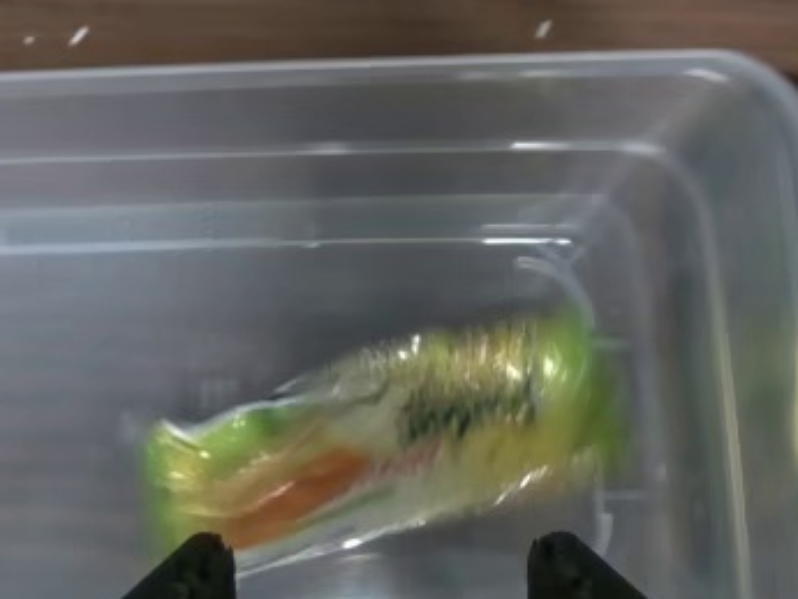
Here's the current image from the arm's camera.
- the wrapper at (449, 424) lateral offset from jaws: right: 2.2 centimetres
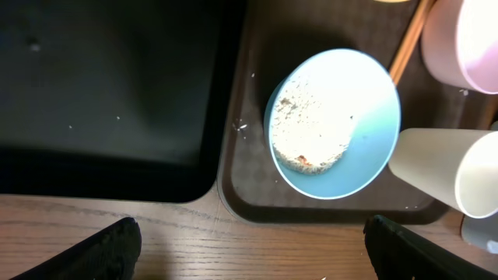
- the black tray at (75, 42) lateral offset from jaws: left: 12.6 centimetres
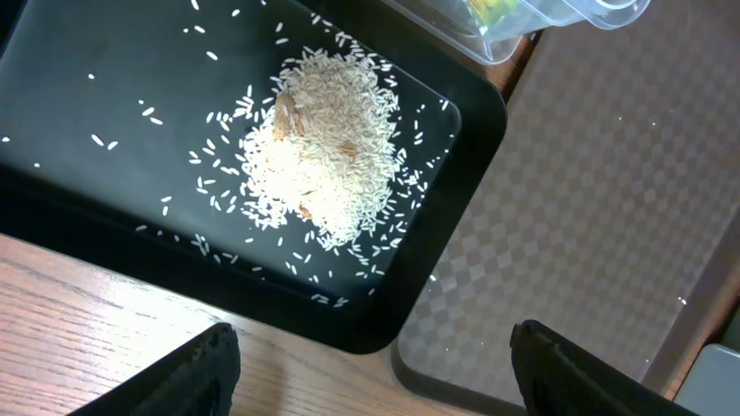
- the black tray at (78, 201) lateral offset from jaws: left: 16.9 centimetres
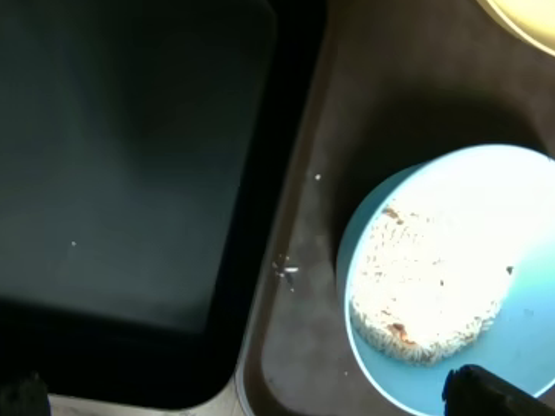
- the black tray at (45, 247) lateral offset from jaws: left: 8.8 centimetres
